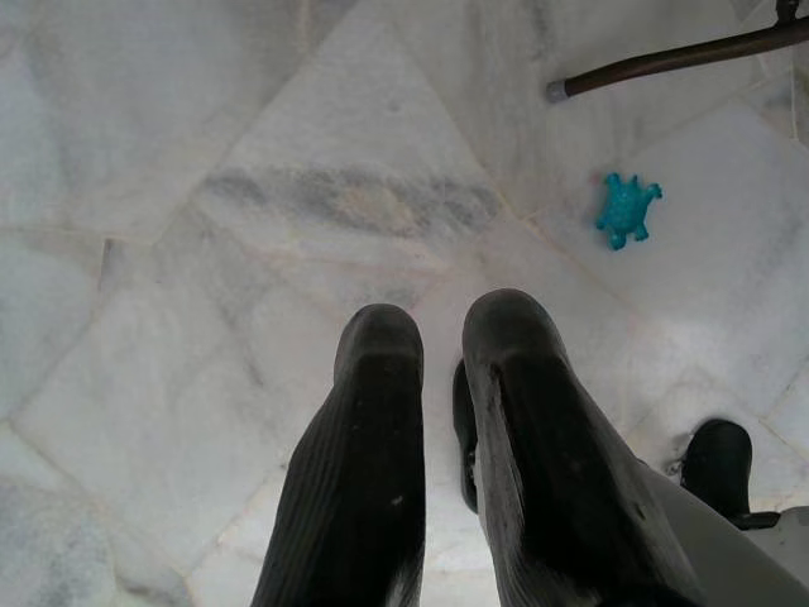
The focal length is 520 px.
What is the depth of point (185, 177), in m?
0.667
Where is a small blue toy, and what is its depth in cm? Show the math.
Position in the image: (622, 215)
Opposite edges: (620, 248), (636, 175)
Size in pixels = sqrt((636 - 620)^2 + (248 - 175)^2) = 75 px
True size: about 9.0 cm
Distance = focal length * true size / size in pixels = 520 * 9.0 / 75 = 62.4 cm
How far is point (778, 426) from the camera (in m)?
0.627
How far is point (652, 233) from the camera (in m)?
0.632
